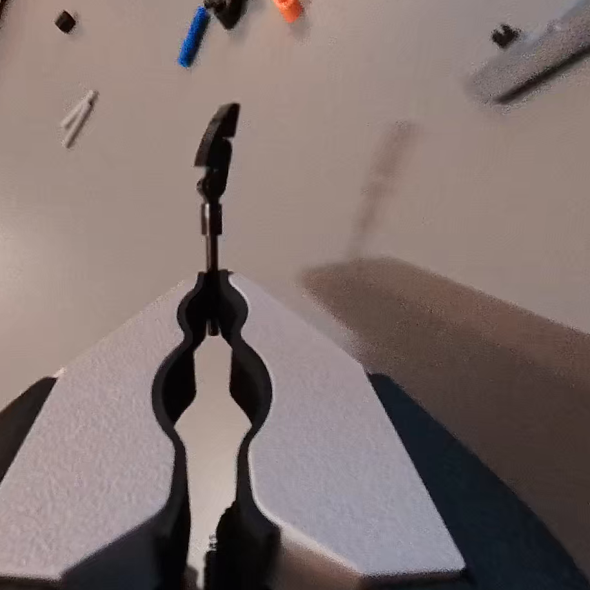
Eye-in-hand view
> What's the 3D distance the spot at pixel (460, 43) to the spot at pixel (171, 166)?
Roughly 111 mm
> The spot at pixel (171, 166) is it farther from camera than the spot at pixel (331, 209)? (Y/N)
Y
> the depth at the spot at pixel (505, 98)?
Roughly 165 mm
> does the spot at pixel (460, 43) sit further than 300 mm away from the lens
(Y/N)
N
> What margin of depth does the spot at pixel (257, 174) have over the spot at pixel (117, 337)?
Roughly 95 mm
